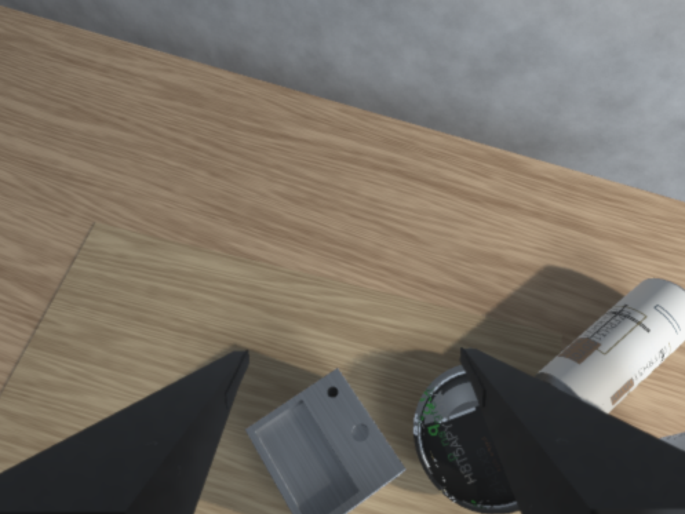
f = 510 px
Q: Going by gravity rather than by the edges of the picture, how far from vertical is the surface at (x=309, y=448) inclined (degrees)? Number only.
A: 90
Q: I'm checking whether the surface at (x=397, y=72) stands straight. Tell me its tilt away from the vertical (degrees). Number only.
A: 0
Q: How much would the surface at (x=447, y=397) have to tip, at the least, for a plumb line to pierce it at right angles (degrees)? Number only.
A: 42
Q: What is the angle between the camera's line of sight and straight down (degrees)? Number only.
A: 26
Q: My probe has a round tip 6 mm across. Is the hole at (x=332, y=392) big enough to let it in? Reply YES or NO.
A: YES
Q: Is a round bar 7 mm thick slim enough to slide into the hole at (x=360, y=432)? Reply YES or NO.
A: YES
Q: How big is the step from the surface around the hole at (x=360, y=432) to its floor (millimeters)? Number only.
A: 5
